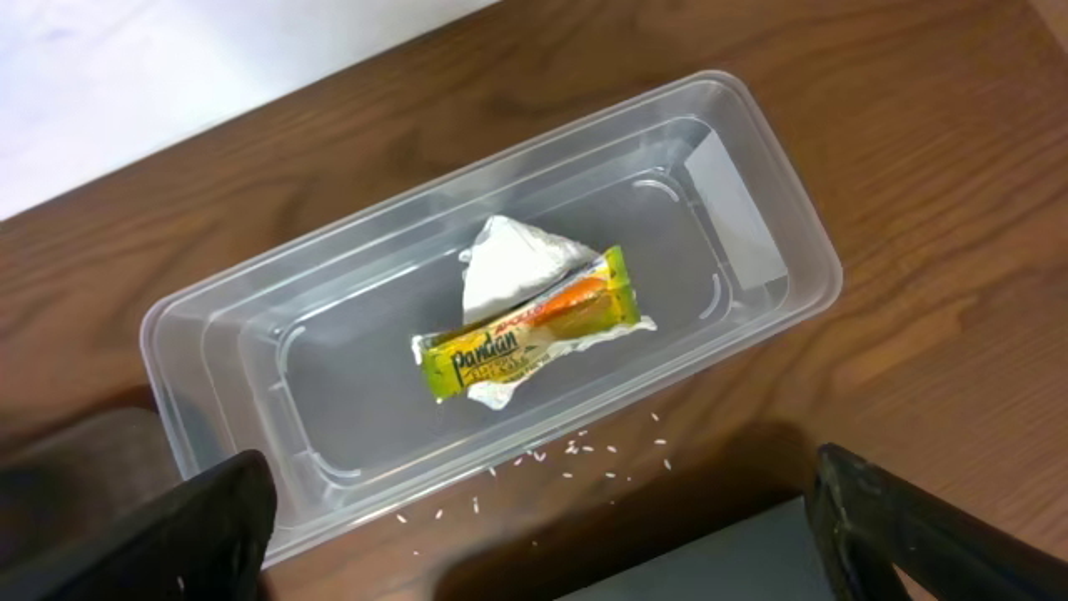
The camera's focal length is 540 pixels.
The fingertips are 0.257 metres off the tabletop.
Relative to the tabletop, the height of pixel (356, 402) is 0.000 metres.
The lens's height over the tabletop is 0.356 metres.
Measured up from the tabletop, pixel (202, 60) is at 0.062 metres.
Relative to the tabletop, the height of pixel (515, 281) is 0.046 metres.
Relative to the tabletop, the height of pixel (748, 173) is 0.055 metres.
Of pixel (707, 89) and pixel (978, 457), pixel (707, 89) is higher.
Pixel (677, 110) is 0.051 metres above the tabletop.
